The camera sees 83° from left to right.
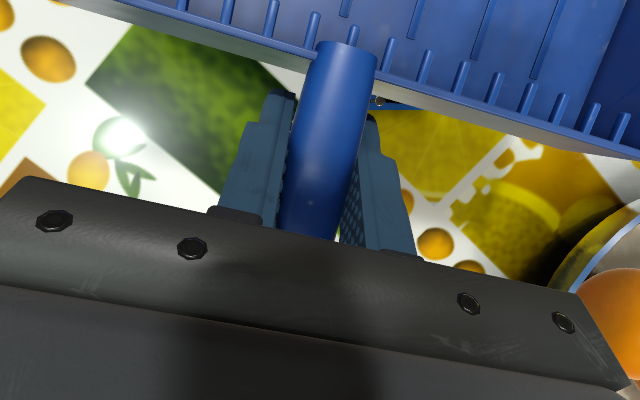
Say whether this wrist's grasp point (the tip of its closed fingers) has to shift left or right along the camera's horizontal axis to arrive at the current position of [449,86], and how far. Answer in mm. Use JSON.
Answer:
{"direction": "right", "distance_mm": 58}

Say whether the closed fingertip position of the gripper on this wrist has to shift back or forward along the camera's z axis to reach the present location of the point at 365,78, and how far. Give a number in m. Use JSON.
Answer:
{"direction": "back", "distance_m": 0.039}

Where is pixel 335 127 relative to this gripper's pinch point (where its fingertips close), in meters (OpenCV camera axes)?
(0.005, 0.010, -0.039)

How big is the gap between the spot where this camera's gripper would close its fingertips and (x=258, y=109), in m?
0.105

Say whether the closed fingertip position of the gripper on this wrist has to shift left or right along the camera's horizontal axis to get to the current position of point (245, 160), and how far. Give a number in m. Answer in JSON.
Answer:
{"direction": "left", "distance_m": 0.020}

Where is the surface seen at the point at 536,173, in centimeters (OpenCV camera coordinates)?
(16.4, -2.0, 27.5)

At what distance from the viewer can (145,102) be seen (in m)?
0.234

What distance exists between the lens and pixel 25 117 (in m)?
0.228

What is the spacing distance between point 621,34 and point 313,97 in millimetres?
148

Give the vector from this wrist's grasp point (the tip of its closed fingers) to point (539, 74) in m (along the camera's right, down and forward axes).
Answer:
(0.100, -0.025, 0.015)

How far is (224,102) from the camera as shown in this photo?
23.9 cm

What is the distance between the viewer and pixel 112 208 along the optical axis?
6.1 centimetres

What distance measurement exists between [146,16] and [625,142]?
0.599 feet

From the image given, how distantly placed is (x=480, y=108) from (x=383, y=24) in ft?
0.197

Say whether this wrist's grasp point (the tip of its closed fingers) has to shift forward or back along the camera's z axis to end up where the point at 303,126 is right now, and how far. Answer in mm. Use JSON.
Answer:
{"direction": "back", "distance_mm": 39}

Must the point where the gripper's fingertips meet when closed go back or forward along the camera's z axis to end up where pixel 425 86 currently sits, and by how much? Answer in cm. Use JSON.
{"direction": "back", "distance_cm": 3.4}

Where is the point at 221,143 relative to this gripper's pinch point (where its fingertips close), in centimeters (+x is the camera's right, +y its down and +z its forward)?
(-6.6, -0.6, 9.6)

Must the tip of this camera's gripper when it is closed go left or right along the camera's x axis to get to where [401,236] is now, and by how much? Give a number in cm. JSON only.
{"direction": "right", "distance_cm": 2.2}

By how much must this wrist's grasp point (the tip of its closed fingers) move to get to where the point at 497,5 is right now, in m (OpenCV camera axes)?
(0.076, -0.051, 0.006)

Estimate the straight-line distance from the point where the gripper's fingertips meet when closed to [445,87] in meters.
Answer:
0.060
